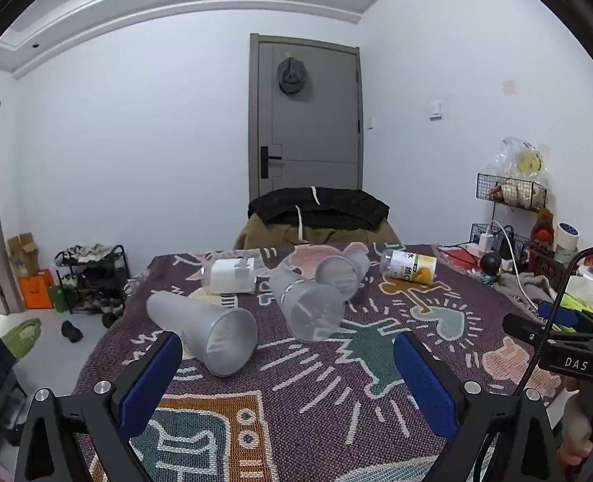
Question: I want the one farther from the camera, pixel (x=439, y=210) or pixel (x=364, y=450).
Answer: Pixel (x=439, y=210)

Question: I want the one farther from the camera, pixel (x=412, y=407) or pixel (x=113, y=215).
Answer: Pixel (x=113, y=215)

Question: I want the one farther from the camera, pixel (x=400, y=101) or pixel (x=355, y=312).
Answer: Pixel (x=400, y=101)

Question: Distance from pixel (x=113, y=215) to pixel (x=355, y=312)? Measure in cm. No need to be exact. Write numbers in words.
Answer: One hundred eighty-six centimetres

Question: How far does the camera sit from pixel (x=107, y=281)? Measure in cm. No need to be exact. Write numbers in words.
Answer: One hundred forty-three centimetres

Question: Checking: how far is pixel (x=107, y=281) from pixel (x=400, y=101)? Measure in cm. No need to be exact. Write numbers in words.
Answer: Two hundred thirty-one centimetres

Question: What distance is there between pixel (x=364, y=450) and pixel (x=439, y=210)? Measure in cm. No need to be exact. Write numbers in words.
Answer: One hundred twenty-three centimetres

